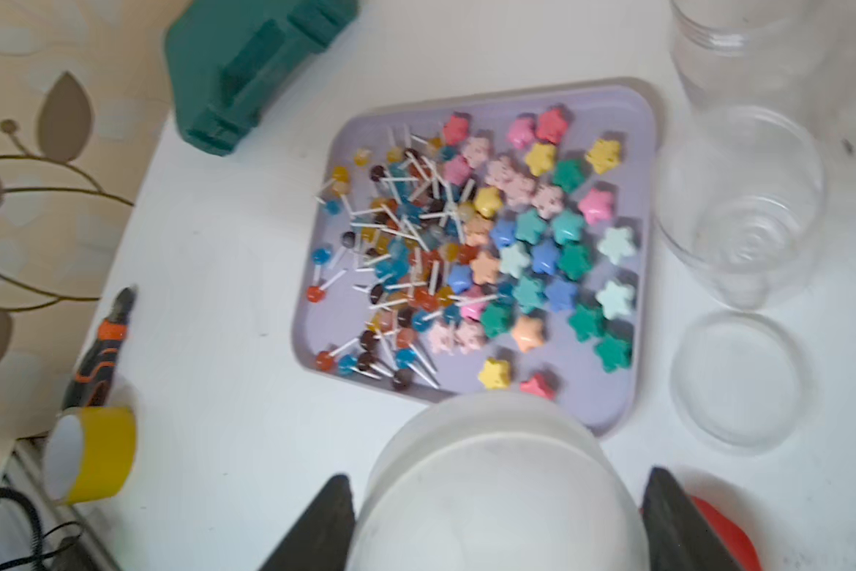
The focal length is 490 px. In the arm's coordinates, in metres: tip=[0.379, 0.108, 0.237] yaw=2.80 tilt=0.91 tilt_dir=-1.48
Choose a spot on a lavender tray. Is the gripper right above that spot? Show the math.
Lavender tray: at (608, 112)
Where the gripper would land: (488, 504)
Error right in the picture ~ -0.022 m, after correcting for the viewing angle (in raw pixels, the point is right of the landing spot)
Error up in the picture ~ 0.202 m
Picture right, in the arm's axes = (cos(yaw), sin(yaw)) = (cos(2.80), sin(2.80)) = (-0.942, 0.335)
Picture up, in the arm's axes = (-sin(yaw), cos(yaw)) = (-0.335, -0.942)
Move = error right * picture right + error up * picture up = -0.022 * (-0.942, 0.335) + 0.202 * (-0.335, -0.942) = (-0.047, -0.198) m
New position = tip + move = (0.379, 0.108) + (-0.047, -0.198) = (0.332, -0.090) m
Length of the move = sqrt((-0.047)**2 + (-0.198)**2) = 0.204 m
Lined up (within 0.02 m)? 0.204 >= 0.02, so no
